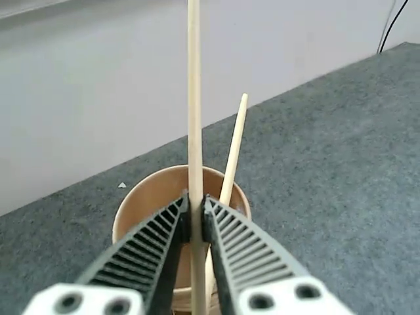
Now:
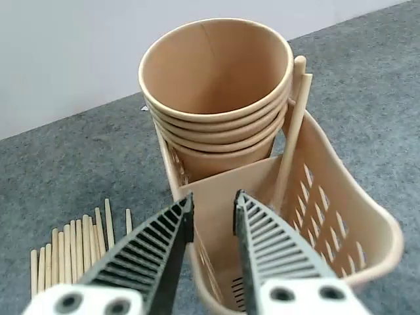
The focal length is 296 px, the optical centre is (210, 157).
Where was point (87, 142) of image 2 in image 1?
[64, 226]
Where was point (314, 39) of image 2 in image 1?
[280, 102]
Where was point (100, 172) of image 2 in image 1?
[78, 262]
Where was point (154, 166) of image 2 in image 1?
hidden
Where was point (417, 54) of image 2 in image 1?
[374, 117]
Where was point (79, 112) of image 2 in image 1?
[55, 191]
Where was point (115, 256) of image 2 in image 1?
on the gripper
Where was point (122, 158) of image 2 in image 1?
[100, 244]
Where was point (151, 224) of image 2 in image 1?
on the gripper
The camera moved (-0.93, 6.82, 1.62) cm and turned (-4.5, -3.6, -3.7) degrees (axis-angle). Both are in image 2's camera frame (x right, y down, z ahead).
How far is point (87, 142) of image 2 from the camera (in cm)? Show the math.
Same point in image 1: (64, 226)
Lens distortion: small
With the camera's turn undone = (64, 226) rotated by (4.5, 3.6, 3.7) degrees = (85, 192)
Parallax in y = 192 - 142 = 50 px
Pixels from centre = 192 - 157 = 35 px
Depth = (focal length · move down - pixels from centre · move ahead) / parallax = (296 · 6.82 - 35 · 1.62) / 50 = (2018.72 - 56.7) / 50 = 1962.02 / 50 = 39.2 cm
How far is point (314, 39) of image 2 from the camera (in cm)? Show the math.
Same point in image 1: (280, 102)
Lens distortion: small
With the camera's turn undone = (280, 102) rotated by (4.5, 3.6, 3.7) degrees = (306, 82)
Parallax in y = 82 - 39 = 43 px
Pixels from centre = 82 - 157 = -75 px
Depth = (focal length · move down - pixels from centre · move ahead) / parallax = (296 · 6.82 - (-75) · 1.62) / 43 = (2018.72 - (-121.5)) / 43 = 2140.22 / 43 = 49.8 cm
